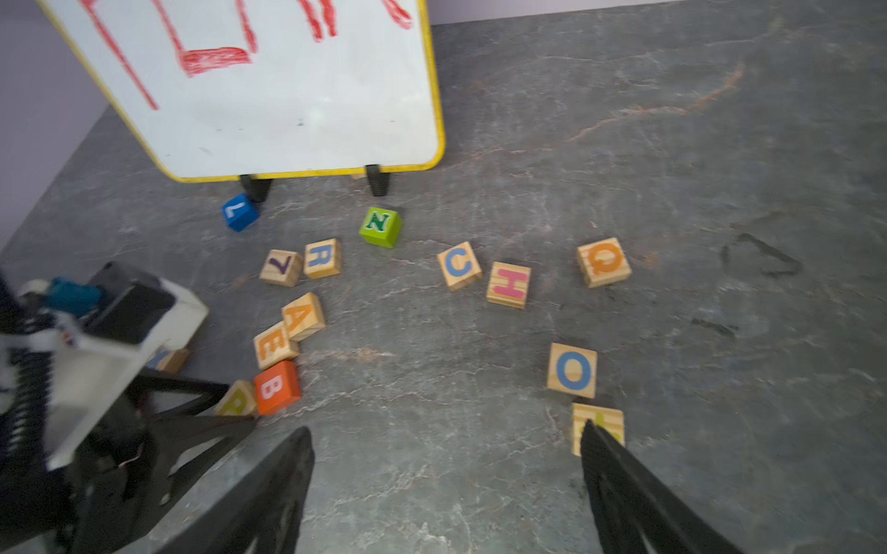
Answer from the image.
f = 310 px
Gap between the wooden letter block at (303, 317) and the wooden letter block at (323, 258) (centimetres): 1.8
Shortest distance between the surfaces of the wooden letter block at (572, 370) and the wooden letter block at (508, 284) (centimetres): 3.4
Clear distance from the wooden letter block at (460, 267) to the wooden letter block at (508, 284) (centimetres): 0.9
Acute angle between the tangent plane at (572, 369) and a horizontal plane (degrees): 1
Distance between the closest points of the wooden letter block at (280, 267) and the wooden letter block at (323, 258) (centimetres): 0.9
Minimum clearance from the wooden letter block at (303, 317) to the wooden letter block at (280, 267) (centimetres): 2.3
